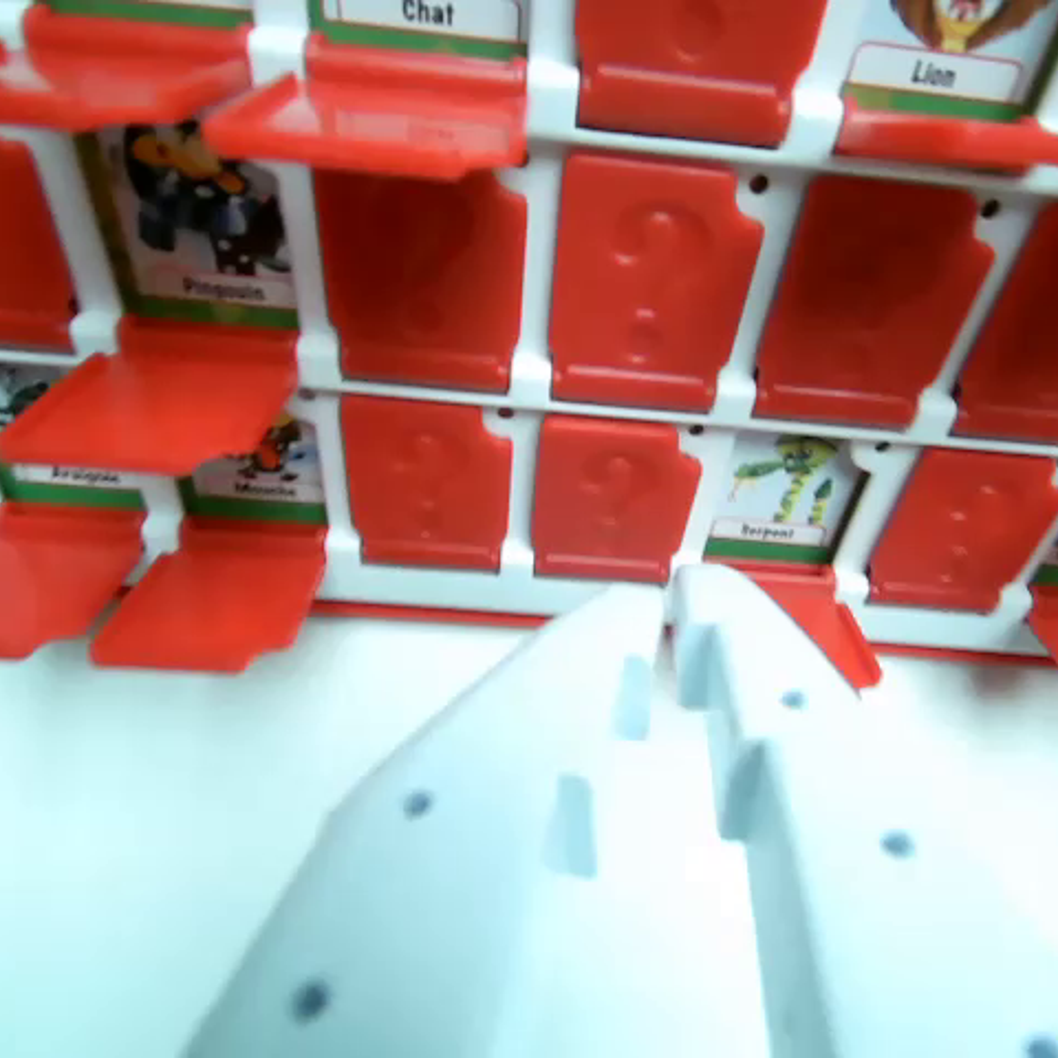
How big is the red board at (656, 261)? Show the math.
Physical size ≈ 3.4 cm
Opposite edges: (642, 405), (667, 161)
Size in the image = √((667 − 642)² + (405 − 161)²) = 245 px
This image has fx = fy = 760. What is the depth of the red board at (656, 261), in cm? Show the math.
Depth = focal length × physical size / size in the image = 760 × 3.4 / 245 = 10.5 cm
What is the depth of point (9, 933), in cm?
14.3
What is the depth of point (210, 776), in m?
0.150
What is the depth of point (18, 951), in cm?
14.3
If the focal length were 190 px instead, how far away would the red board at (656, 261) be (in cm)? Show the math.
Depth = focal length × physical size / size in the image = 190 × 3.4 / 245 = 2.6 cm
